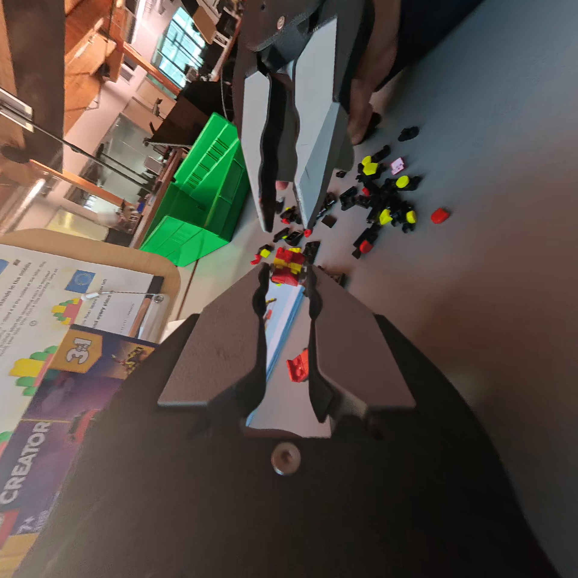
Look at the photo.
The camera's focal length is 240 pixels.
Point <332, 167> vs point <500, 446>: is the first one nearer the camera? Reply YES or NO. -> NO
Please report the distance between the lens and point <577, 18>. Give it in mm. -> 129 mm.
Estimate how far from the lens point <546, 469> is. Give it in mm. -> Point <546, 469> sits about 81 mm away.
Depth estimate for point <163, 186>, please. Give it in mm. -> Its depth is about 1680 mm.
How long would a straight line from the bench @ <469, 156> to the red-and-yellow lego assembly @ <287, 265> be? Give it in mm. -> My estimate is 128 mm.
